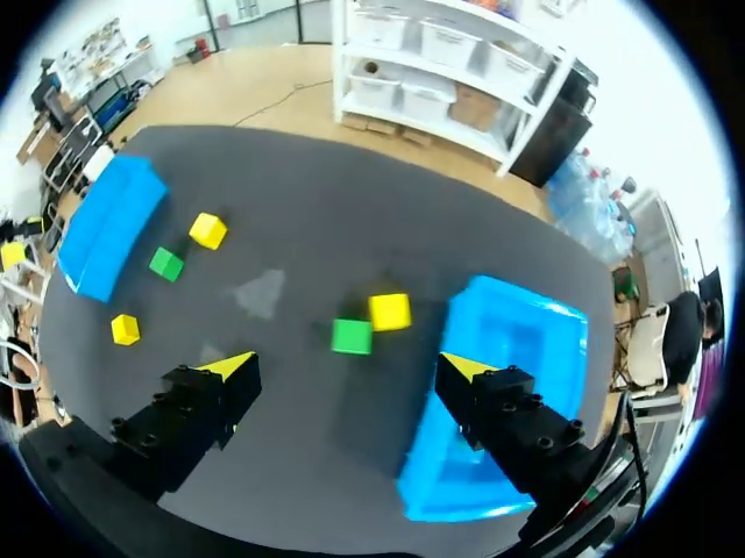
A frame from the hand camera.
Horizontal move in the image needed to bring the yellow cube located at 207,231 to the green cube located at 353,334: right.
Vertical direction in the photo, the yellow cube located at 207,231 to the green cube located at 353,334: down.
